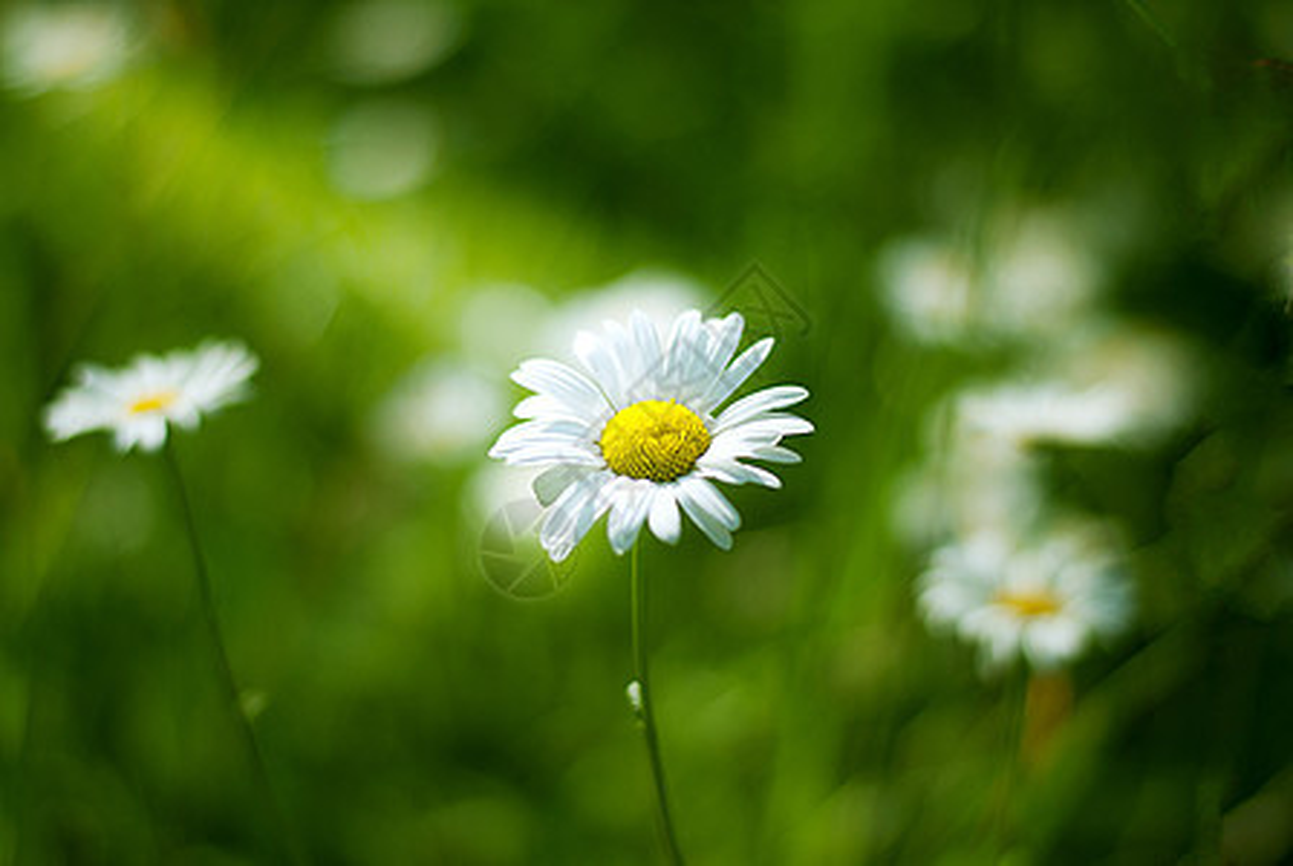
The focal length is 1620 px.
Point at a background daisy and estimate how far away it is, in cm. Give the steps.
Pixel: (151, 394)
Endpoints: (47, 422), (258, 362)
Apparent size = sqrt((258 - 47)^2 + (422 - 362)^2) = 219 px
Real size: about 4.4 cm
Depth = focal length * real size / apparent size = 1620 * 4.4 / 219 = 32.5 cm
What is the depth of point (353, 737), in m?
0.393
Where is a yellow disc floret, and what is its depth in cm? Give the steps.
Pixel: (653, 440)
Endpoints: (601, 445), (708, 437)
Apparent size = sqrt((708 - 601)^2 + (445 - 437)^2) = 107 px
Real size: about 1.6 cm
Depth = focal length * real size / apparent size = 1620 * 1.6 / 107 = 24.2 cm
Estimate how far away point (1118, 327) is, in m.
0.446
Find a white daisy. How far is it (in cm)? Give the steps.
Pixel: (647, 431)
Endpoints: (492, 454), (806, 391)
Apparent size = sqrt((806 - 492)^2 + (454 - 391)^2) = 320 px
Real size: about 4.8 cm
Depth = focal length * real size / apparent size = 1620 * 4.8 / 320 = 24.3 cm
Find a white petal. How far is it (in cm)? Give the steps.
Pixel: (564, 388)
Endpoints: (520, 365), (610, 408)
Apparent size = sqrt((610 - 520)^2 + (408 - 365)^2) = 100 px
Real size: about 1.5 cm
Depth = focal length * real size / apparent size = 1620 * 1.5 / 100 = 24.3 cm
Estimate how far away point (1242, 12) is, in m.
0.426
